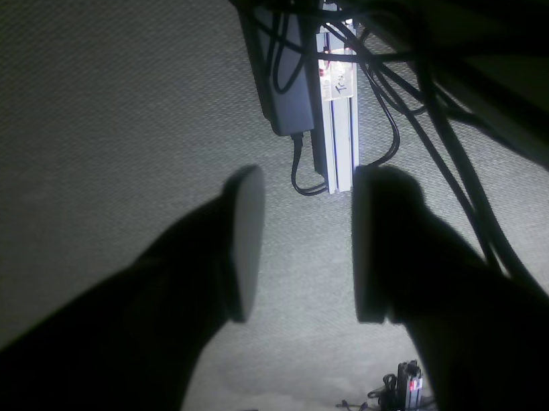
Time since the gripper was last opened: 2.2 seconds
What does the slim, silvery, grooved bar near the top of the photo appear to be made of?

It appears to be made of metal, probably aluminium.

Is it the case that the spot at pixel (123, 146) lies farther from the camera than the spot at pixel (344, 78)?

yep

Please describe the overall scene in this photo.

Two dark, blurred gripper fingers reach in from the lower part of the view over a plain grey surface. Near the top, a silvery grooved bar stands beside a dark rectangular box, with several black cables running around them and off to the right. A small dark device with cables is partly visible near the bottom right.

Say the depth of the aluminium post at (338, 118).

61.8 centimeters

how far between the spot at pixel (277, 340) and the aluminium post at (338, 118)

69.9 centimeters

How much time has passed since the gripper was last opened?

It has been 2.2 seconds since the gripper was last opened.

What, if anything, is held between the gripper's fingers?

Nothing visible.

